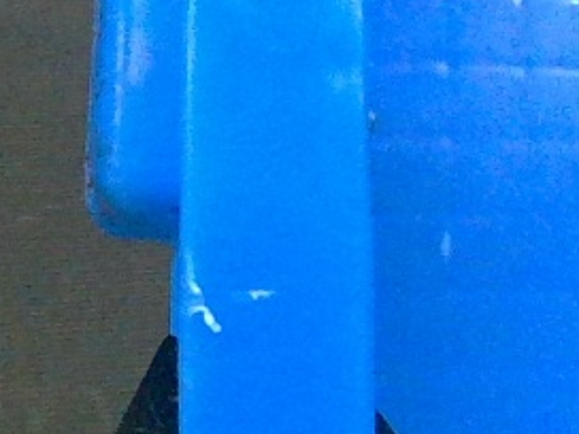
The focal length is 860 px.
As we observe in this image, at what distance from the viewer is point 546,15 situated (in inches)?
10.38

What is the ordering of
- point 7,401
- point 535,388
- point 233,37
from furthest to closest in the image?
point 7,401 > point 535,388 > point 233,37

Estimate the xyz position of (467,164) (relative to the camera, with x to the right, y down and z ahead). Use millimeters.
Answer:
(49, -15, 254)

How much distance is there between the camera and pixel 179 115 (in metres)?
0.076

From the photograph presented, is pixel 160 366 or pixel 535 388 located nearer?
pixel 160 366

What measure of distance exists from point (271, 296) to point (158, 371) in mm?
24

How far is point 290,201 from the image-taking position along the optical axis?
0.228ft

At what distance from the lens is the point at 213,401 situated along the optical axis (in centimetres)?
6.7

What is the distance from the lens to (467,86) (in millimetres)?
257

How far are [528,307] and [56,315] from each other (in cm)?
16.2

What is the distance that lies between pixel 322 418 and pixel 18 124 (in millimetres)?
298

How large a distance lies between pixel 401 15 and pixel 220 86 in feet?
0.640

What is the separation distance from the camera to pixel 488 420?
240mm

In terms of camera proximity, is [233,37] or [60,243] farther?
[60,243]

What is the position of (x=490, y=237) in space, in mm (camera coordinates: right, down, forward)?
(55, 5, 251)

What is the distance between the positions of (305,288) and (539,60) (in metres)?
0.211

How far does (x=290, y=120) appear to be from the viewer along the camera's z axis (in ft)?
0.229

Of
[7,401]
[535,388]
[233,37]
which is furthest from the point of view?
[7,401]

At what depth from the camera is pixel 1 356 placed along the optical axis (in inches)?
11.82

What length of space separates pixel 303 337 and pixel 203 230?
0.011 m

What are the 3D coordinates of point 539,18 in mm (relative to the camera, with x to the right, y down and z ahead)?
(73, -59, 263)

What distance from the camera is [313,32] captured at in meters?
0.071
